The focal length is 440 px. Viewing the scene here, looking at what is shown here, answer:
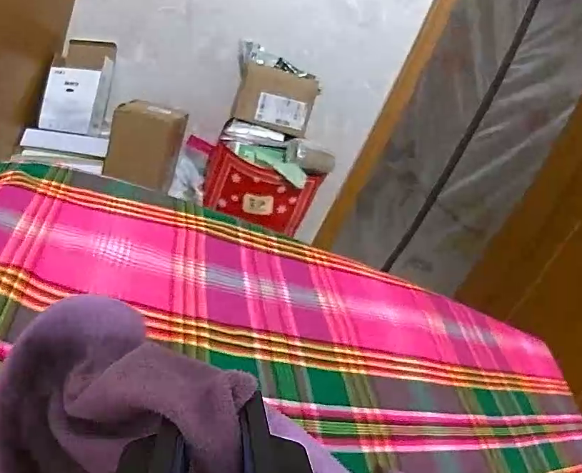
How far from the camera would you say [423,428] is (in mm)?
338

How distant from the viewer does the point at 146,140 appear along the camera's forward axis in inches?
40.25

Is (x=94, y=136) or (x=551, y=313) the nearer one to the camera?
(x=94, y=136)

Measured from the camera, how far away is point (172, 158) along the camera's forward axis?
1125 millimetres

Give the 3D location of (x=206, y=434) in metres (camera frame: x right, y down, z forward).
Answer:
(-0.020, 0.049, 0.099)

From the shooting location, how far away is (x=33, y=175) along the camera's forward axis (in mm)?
383

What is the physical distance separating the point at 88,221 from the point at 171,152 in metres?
0.781

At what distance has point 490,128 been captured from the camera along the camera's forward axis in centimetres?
161.6

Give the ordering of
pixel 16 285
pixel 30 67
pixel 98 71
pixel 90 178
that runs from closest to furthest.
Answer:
1. pixel 16 285
2. pixel 90 178
3. pixel 30 67
4. pixel 98 71

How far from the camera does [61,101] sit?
1055 millimetres

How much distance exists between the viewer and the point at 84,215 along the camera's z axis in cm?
36.7

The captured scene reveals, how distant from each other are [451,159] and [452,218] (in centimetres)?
27.3

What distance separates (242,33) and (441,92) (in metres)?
0.793

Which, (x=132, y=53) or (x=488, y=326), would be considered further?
(x=132, y=53)

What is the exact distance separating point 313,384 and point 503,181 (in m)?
1.711

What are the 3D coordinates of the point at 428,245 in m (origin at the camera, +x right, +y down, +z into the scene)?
(0.613, 0.029, 1.891)

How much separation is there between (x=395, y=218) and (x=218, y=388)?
176.7 cm

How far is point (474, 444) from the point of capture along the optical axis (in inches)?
13.77

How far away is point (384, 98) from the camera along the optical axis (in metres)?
1.273

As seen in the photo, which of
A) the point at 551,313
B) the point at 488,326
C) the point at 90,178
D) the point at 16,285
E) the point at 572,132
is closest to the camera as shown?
the point at 16,285

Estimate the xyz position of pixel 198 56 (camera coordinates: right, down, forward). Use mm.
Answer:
(-248, -526, 1178)

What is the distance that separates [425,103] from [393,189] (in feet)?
1.226

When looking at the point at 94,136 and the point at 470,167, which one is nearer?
the point at 94,136
